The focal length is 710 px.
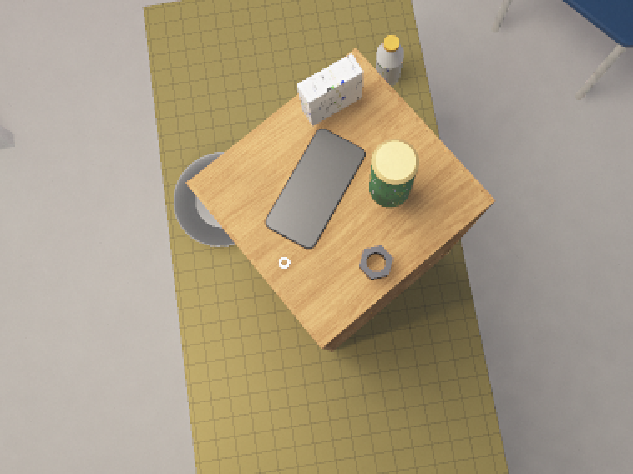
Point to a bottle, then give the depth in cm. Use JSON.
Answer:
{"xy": [389, 59], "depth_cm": 136.0}

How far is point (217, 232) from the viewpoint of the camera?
1.441 metres

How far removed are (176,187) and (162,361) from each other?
1.060 m

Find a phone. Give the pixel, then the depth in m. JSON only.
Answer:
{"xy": [314, 189], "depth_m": 0.912}

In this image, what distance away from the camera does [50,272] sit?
2421 millimetres

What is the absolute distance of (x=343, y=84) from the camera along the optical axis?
853 mm

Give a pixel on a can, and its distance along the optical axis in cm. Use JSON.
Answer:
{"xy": [393, 172], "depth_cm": 78.2}

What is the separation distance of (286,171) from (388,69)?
557mm

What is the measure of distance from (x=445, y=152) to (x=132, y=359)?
5.611 ft

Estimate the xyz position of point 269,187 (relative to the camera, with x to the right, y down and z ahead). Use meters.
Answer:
(-0.061, -0.065, 0.924)

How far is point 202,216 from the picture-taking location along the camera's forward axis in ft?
4.769

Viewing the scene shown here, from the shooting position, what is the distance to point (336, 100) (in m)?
0.895

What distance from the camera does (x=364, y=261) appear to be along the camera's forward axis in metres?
0.881

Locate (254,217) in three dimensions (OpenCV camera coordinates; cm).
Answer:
(-8.0, -2.5, 91.8)

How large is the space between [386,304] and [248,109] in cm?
50.2

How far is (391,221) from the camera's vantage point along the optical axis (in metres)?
0.909

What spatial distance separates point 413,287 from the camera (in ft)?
4.634

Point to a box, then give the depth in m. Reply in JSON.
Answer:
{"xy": [331, 89], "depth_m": 0.849}
